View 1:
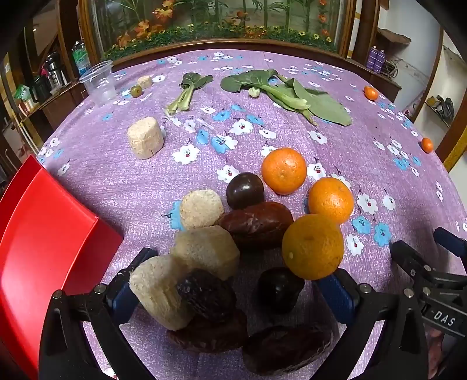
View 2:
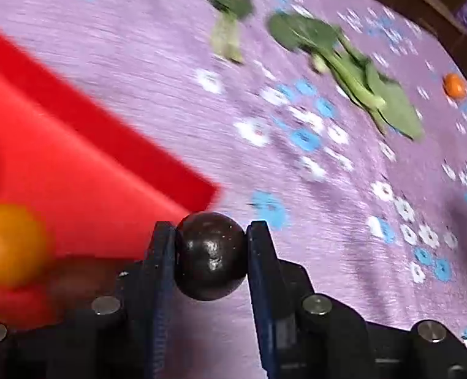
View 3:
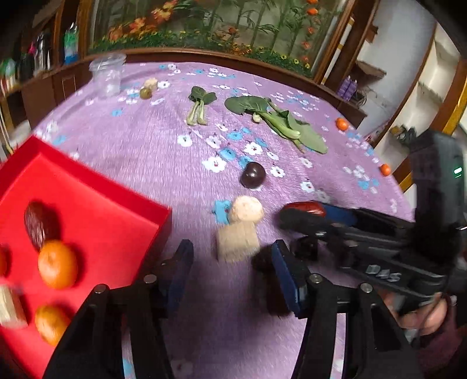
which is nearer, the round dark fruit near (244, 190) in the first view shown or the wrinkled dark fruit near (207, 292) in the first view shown The wrinkled dark fruit is in front.
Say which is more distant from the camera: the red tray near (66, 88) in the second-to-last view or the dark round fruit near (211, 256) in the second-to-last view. The red tray, I'd say.
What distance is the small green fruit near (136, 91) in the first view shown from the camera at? Depth: 9.7 in.
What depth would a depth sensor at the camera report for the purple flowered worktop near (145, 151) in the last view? Estimated at 7.5 in.
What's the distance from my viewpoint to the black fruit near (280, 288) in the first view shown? Estimated at 3.3 in.
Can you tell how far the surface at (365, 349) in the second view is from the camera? It's 2.5 in away.
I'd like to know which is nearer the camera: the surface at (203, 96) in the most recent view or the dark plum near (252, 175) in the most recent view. It's the dark plum near (252, 175) in the most recent view.
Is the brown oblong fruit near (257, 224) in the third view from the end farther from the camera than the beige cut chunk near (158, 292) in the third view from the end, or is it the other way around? My answer is the brown oblong fruit.
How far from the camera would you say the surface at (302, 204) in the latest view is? Its depth is about 6.2 in.
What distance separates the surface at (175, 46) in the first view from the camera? 30.9 in or so.
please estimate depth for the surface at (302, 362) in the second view I'd estimate 2.7 in.
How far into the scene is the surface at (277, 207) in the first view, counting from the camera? Roughly 4.0 in from the viewpoint.
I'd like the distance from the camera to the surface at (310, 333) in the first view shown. The camera is 2.5 in from the surface at (310, 333) in the first view shown.
